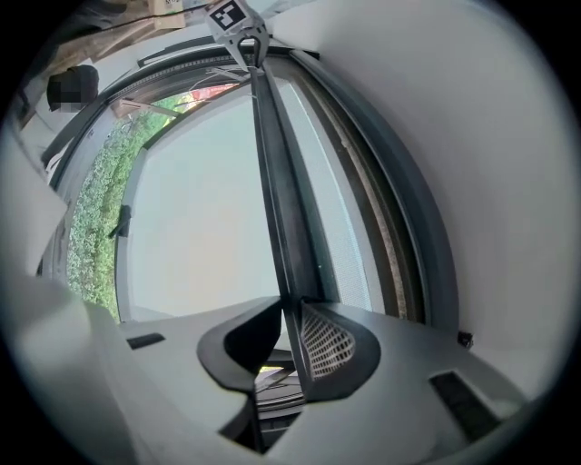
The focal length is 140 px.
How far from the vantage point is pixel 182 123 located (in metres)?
0.403

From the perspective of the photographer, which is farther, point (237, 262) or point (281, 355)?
point (237, 262)

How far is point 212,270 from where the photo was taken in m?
0.250

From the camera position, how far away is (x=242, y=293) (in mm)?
229

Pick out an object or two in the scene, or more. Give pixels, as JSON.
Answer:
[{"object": "bar", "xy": [278, 200]}]

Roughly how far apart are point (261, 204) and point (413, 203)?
23.8cm

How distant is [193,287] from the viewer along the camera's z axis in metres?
0.248

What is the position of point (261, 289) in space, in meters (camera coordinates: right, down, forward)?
(-0.050, 0.103, 0.223)

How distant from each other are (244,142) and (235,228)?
0.237 m

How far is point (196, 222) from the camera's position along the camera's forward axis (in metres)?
0.285

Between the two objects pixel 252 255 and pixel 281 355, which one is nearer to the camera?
pixel 281 355

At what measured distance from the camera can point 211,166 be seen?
1.044ft

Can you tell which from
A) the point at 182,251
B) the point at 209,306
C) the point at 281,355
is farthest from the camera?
the point at 182,251

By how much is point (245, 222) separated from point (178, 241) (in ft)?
0.641

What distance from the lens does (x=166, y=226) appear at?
0.991 ft

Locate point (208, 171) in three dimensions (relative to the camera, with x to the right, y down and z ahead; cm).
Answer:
(-21.9, -15.5, 31.7)

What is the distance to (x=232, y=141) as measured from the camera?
1.075ft
